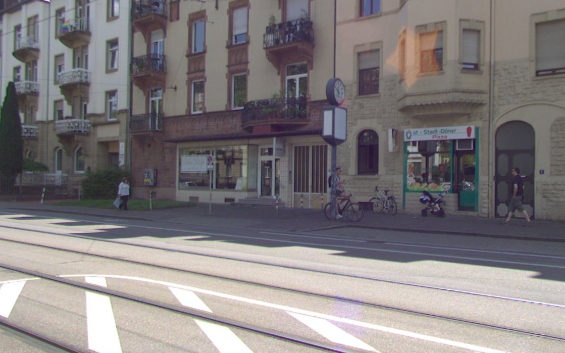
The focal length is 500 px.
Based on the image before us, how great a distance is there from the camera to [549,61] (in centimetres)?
1749

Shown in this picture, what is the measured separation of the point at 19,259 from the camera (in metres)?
9.39

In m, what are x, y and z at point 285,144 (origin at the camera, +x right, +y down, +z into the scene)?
(0.18, -1.56, 25.17)

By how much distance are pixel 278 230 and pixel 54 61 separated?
31.5 m

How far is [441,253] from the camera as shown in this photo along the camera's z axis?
11.6m

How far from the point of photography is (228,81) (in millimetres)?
28092

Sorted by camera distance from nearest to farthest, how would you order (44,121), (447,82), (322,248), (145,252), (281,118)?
(145,252)
(322,248)
(447,82)
(281,118)
(44,121)

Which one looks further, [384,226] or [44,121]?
[44,121]

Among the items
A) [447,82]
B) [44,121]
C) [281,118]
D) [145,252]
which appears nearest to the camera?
[145,252]

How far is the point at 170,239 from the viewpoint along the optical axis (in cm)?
1363

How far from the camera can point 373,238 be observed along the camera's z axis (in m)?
15.1

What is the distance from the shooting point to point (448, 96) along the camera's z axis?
18.6m

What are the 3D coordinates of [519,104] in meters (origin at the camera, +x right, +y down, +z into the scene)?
(8.72, -2.57, 17.86)

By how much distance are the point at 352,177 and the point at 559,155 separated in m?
8.62

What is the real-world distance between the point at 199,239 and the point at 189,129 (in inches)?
668

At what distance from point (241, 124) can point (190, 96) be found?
187 inches

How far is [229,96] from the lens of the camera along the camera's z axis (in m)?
28.1

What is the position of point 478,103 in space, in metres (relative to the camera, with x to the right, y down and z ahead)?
(7.42, -2.69, 18.49)

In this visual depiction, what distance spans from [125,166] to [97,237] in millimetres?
20961

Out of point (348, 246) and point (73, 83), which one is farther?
point (73, 83)

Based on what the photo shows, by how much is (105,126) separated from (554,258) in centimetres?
3080

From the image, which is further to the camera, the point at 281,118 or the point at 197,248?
the point at 281,118

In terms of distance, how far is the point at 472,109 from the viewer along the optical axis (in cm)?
1888
